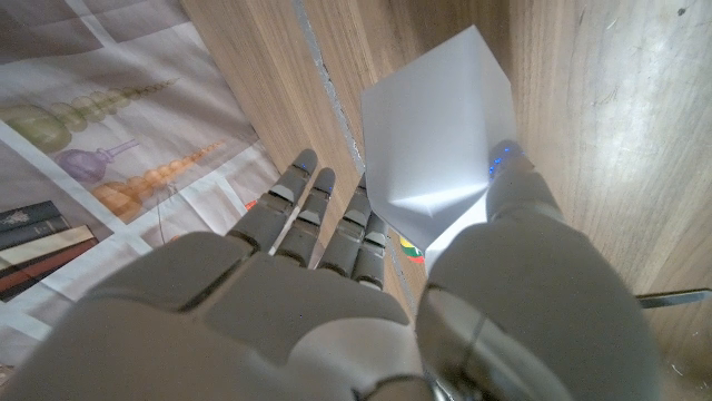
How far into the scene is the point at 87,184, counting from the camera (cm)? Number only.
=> 35.2
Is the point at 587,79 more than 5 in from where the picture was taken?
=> yes
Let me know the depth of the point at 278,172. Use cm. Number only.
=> 57.7
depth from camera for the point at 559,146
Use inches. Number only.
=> 9.3
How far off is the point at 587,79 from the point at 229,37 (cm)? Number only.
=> 46.2
